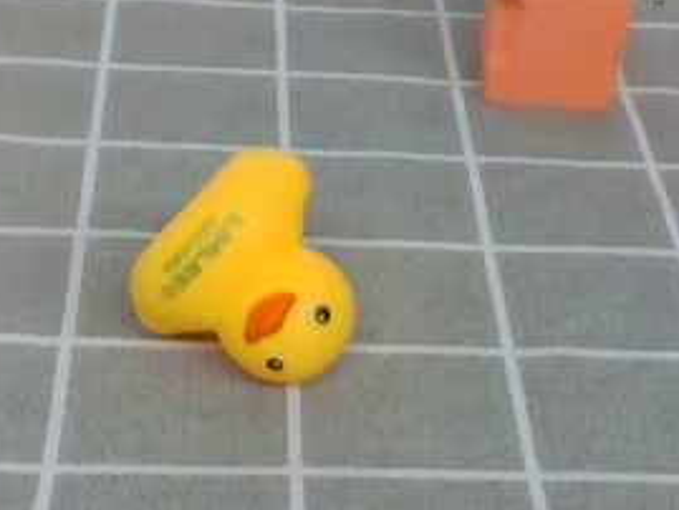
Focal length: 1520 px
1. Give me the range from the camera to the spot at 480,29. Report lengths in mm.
469 mm.
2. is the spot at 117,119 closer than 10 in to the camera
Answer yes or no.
No.
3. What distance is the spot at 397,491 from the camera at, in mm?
306 mm.
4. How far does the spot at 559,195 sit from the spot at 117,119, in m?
0.119 m.
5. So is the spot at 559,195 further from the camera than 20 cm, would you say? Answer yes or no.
Yes.
